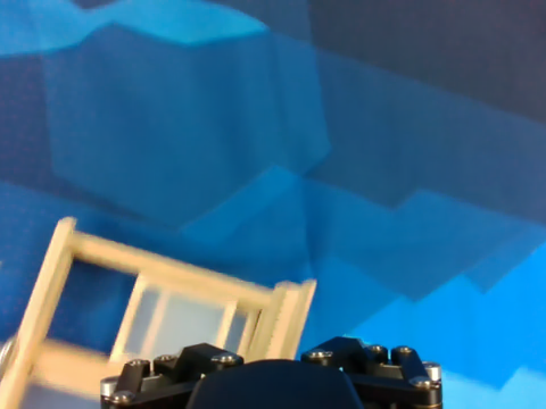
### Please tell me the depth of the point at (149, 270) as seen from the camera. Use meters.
Maybe 0.299 m.

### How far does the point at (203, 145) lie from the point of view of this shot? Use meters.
Roughly 0.312 m from the viewpoint.

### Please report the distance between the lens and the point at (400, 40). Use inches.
Roughly 13.0 in.

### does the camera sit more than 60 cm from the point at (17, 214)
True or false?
False.

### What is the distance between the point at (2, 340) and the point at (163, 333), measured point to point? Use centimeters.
About 8.9 cm apart.

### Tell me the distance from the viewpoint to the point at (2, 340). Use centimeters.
Its depth is about 29.3 cm.

